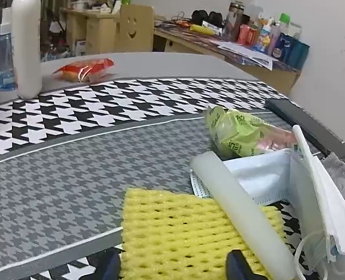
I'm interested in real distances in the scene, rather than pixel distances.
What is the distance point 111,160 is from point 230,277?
130 millimetres

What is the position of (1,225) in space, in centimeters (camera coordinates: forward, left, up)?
(11.4, 11.4, -4.9)

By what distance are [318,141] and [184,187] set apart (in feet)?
0.78

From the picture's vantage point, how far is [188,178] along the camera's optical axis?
18.4cm

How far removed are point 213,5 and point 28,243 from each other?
1.64 meters

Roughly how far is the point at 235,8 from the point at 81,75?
3.405 ft

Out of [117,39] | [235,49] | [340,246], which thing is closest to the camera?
[340,246]

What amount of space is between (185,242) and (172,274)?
0.85 inches

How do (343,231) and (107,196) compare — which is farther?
(107,196)

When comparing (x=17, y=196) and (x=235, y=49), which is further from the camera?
(x=235, y=49)

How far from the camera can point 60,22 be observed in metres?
2.47

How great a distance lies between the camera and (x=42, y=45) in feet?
8.67

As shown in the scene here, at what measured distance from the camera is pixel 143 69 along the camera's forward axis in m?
0.40

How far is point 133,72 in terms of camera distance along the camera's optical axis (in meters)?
0.37

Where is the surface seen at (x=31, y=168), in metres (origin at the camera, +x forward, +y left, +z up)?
(0.161, 0.115, -0.017)

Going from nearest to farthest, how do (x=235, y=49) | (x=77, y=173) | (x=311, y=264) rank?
(x=311, y=264) < (x=77, y=173) < (x=235, y=49)

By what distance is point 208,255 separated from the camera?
0.371 ft

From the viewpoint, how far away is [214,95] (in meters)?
0.35

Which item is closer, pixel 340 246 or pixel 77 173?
pixel 340 246

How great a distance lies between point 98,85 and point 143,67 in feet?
0.41

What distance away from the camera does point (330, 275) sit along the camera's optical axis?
0.11m

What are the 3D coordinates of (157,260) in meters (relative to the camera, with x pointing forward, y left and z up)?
(0.103, 0.007, -0.059)

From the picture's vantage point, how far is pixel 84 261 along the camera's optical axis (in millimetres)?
110
